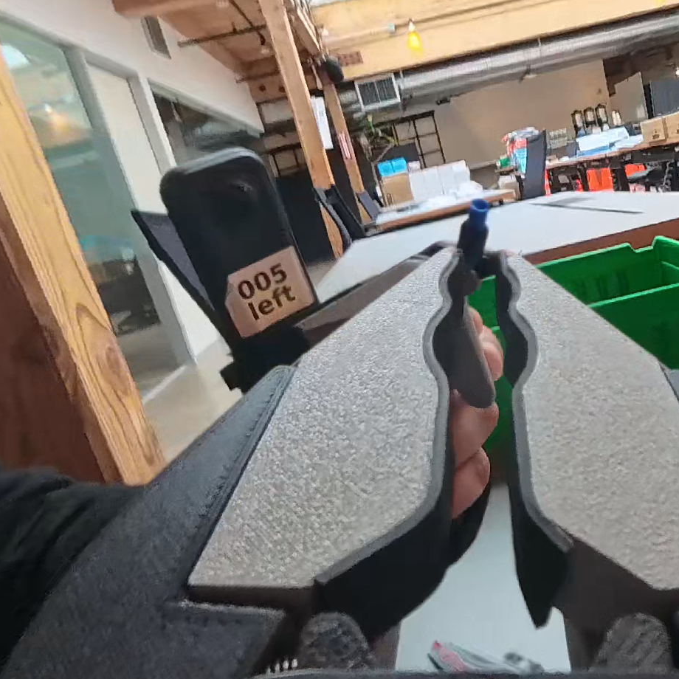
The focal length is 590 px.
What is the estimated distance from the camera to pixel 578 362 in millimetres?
91

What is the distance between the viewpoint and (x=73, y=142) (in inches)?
173.63

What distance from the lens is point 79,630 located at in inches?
2.73

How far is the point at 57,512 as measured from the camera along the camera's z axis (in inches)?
16.01

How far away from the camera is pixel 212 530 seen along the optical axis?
3.00 inches

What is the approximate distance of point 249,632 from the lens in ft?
0.21

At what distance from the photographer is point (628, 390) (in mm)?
83

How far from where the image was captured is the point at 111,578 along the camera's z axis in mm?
74

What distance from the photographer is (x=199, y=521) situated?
0.08 meters
